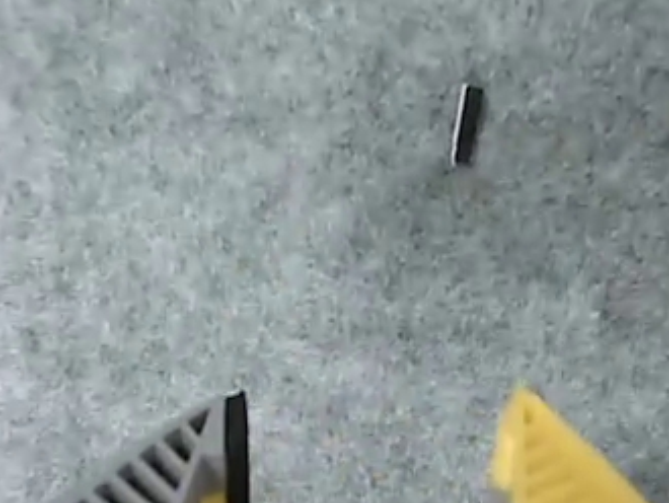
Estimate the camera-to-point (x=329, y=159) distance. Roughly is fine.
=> 199 mm
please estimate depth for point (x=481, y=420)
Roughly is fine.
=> 202 mm
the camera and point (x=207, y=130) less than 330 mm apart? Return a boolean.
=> true
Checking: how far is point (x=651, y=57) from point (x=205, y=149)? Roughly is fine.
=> 94 mm
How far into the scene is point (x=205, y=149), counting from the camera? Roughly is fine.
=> 201 mm
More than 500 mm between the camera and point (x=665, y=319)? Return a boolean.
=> false
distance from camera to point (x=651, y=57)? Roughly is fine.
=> 188 mm
